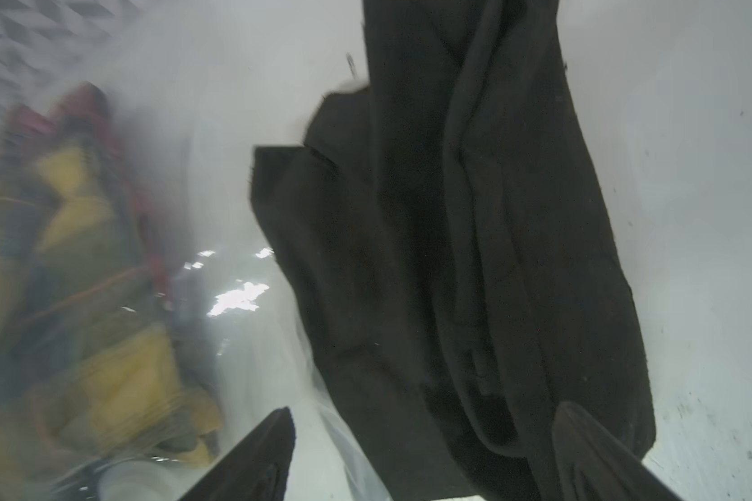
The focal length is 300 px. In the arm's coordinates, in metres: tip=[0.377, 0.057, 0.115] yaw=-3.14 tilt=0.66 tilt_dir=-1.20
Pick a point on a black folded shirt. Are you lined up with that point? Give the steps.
Black folded shirt: at (464, 199)
Spot straight below the gripper: (433, 348)
Offset right in the image ≈ 0.022 m
Offset up in the image ≈ 0.076 m
Image right, in the arm's axes = (cos(yaw), sin(yaw)) = (cos(-3.14), sin(-3.14)) = (-1.000, -0.002)
Image up, in the arm's axes = (-sin(yaw), cos(yaw)) = (0.002, -1.000)
Move = offset right · image right + offset up · image up = 0.022 · (-1.000, -0.002) + 0.076 · (0.002, -1.000) = (-0.022, -0.076) m
Goal = tip + move = (0.377, 0.057) + (-0.022, -0.076) = (0.355, -0.019) m
Length of the move = √((-0.022)² + (-0.076)²) = 0.079 m
Lined up (within 0.02 m)? 0.079 ≥ 0.02, so no
